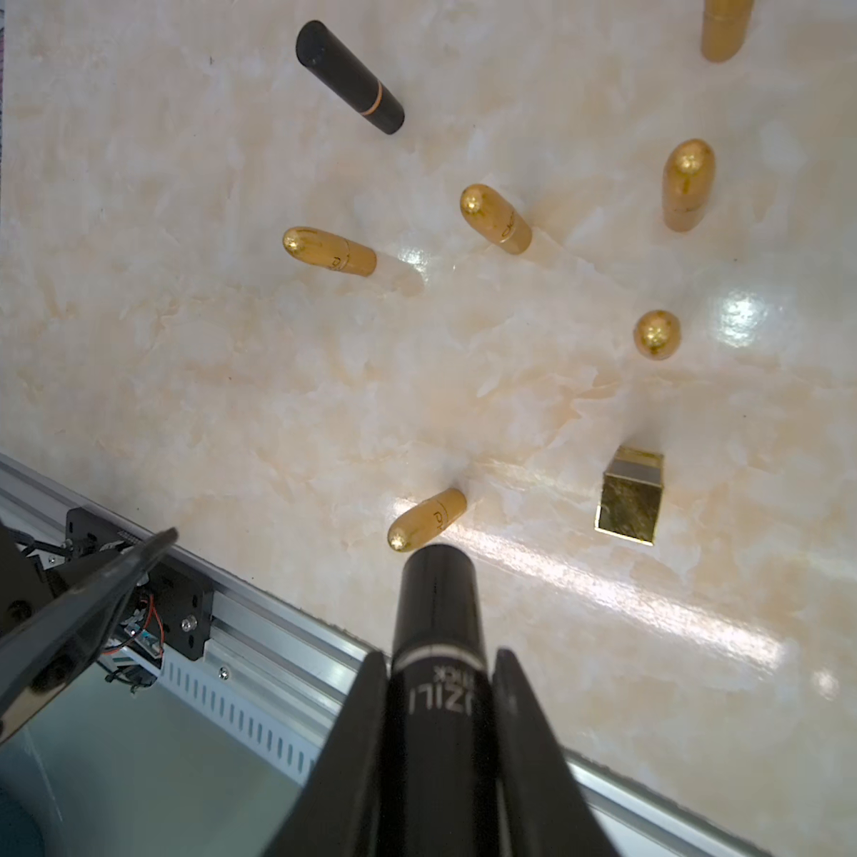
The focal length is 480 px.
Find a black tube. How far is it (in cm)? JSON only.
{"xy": [437, 816], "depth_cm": 6.1}
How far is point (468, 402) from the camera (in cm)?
29.0
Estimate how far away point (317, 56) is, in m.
0.229
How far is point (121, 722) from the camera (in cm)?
46.6
